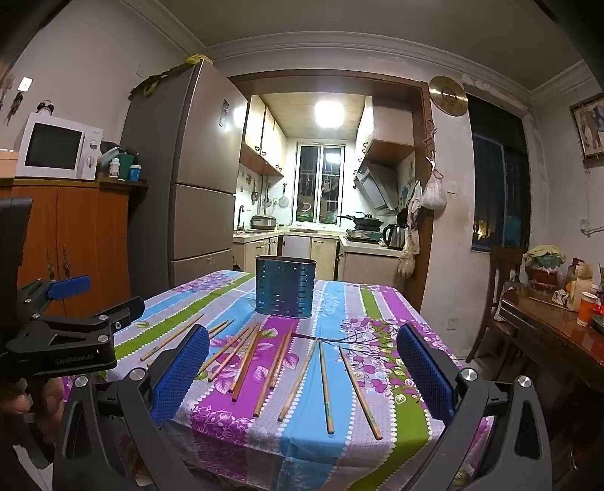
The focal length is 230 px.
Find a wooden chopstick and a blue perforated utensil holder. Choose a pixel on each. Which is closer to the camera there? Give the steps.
Wooden chopstick: at (374, 426), depth ≈ 21.5 cm
Blue perforated utensil holder: at (284, 280), depth ≈ 55.6 cm
Compare the depths: 21.5 < 55.6
Answer: wooden chopstick
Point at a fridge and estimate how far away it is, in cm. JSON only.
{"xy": [183, 132], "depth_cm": 84.7}
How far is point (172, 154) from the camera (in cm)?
88.1
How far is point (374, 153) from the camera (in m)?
1.967
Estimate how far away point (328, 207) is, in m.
3.713
